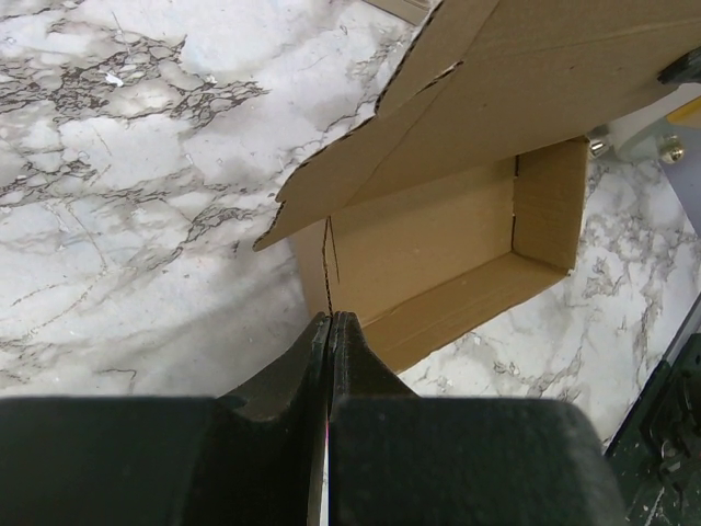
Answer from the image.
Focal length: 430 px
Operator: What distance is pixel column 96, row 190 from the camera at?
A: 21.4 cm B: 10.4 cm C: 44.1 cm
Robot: A
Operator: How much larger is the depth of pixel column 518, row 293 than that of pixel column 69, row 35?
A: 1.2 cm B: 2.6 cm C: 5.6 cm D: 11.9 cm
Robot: C
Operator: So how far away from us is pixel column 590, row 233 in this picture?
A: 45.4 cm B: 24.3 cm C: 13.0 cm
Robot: A
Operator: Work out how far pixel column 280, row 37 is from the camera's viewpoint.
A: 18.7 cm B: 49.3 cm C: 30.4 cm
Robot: C
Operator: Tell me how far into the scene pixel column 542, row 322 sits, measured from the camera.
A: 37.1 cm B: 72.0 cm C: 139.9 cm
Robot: A
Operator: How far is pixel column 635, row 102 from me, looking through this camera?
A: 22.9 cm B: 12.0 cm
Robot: A
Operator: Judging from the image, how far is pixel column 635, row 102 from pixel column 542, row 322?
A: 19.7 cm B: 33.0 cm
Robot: A
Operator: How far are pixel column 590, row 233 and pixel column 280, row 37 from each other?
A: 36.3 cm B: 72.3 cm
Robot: A
